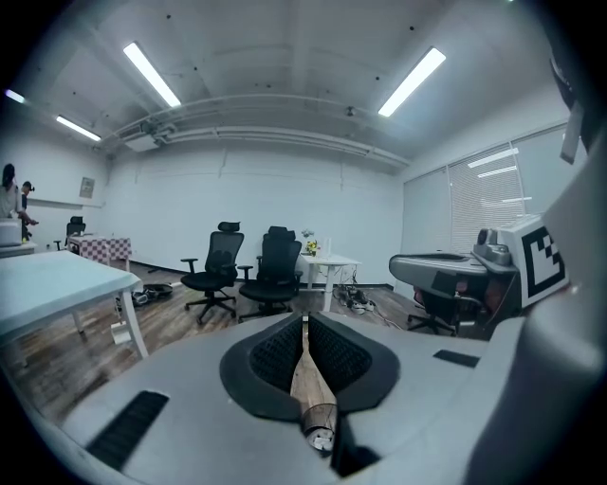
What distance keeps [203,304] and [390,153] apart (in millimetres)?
3911

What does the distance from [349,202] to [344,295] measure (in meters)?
1.756

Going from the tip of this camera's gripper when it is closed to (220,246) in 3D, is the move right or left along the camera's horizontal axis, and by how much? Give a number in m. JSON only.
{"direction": "left", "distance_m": 1.110}

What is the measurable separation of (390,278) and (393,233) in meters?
0.987

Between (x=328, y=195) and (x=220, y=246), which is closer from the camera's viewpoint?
(x=220, y=246)

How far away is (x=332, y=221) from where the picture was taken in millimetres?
2678

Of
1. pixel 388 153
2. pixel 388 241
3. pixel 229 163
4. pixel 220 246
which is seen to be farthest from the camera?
pixel 388 241

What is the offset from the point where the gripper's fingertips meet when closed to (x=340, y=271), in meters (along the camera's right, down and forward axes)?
(0.710, 0.536, 2.631)

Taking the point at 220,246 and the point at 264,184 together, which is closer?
the point at 220,246

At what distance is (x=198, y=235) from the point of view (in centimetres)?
242.4

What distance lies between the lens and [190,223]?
7.834ft

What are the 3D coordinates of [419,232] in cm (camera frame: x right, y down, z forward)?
(215.9, -17.1, 223.0)

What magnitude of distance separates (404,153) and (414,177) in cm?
72.0

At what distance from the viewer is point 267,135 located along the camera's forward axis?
6.790ft

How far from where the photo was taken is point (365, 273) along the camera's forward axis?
2785 mm

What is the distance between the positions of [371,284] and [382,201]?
1.801 m

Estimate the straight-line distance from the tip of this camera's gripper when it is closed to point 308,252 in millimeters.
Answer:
1790

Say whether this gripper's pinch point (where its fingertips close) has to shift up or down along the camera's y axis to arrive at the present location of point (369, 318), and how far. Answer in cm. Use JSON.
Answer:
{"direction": "down", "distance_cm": 95.8}

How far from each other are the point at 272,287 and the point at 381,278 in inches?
97.23

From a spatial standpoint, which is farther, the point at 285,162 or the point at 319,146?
the point at 285,162

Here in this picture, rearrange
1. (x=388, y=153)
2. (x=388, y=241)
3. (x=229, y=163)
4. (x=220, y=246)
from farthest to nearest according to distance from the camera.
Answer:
1. (x=388, y=241)
2. (x=229, y=163)
3. (x=388, y=153)
4. (x=220, y=246)

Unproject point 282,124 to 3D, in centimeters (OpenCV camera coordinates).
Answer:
(-43.5, -238.0, 239.5)

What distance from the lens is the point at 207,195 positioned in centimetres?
241.4

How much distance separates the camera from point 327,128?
244.3cm

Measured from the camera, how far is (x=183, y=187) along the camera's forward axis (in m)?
2.331

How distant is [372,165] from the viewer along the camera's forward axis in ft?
8.961

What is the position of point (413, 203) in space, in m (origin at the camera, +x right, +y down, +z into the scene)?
(2.191, -0.769, 2.375)
